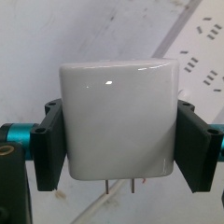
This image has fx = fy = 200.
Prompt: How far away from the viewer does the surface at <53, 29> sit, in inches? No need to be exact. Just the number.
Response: 10

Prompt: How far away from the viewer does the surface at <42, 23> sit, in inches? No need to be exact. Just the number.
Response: 10

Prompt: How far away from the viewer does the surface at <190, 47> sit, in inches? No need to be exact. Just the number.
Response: 9

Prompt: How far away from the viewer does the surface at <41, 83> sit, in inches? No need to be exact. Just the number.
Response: 10

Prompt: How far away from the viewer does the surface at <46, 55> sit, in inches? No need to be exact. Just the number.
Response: 10

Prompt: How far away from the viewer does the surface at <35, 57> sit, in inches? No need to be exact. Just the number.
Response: 10

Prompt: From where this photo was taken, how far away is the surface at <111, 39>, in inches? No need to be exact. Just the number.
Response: 10

